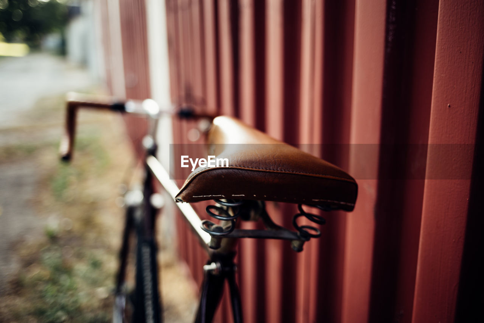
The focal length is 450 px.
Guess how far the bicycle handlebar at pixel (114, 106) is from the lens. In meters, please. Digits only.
1.058
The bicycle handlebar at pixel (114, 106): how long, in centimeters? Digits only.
34.9
